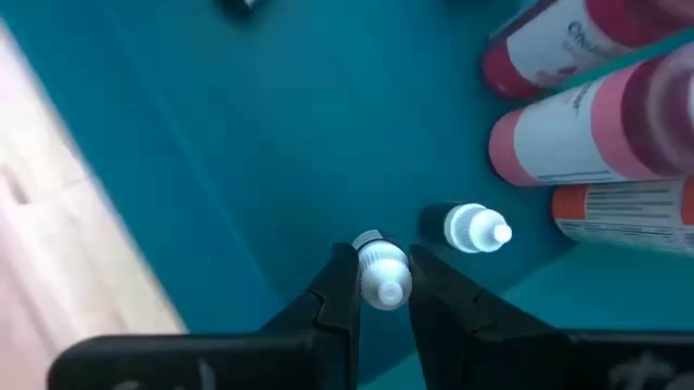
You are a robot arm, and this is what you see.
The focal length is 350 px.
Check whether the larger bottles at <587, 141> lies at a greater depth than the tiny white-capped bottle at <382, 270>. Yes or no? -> Yes
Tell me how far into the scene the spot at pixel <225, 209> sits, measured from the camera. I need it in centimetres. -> Approximately 15.6 centimetres
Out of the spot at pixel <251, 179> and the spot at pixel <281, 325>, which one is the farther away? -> The spot at pixel <251, 179>
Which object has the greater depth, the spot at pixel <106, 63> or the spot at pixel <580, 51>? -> The spot at pixel <106, 63>
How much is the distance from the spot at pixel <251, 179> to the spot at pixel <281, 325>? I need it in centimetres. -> Approximately 10.6 centimetres
